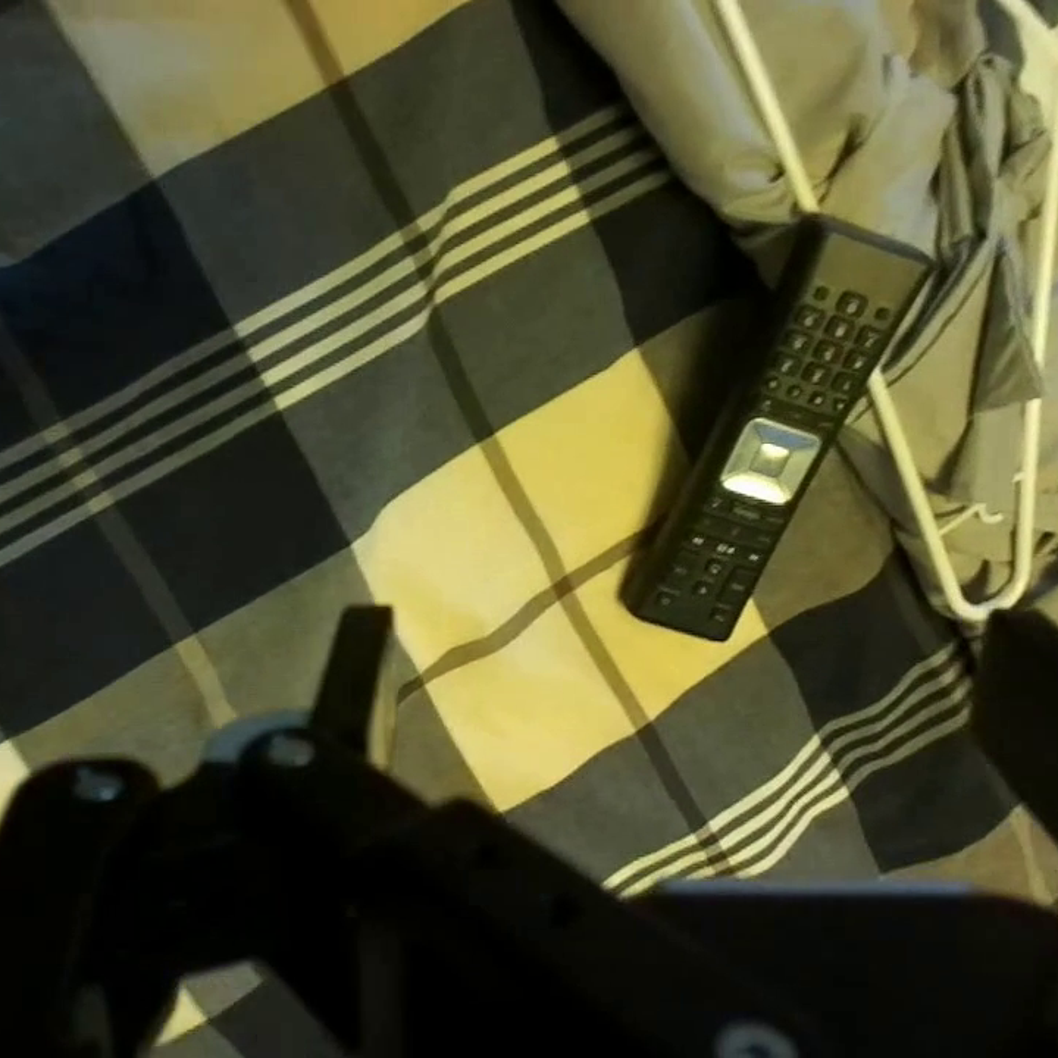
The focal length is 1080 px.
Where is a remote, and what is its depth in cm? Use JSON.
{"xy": [851, 284], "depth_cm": 41.1}
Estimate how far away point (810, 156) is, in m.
0.416
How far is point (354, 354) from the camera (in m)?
0.435
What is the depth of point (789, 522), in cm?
46.1
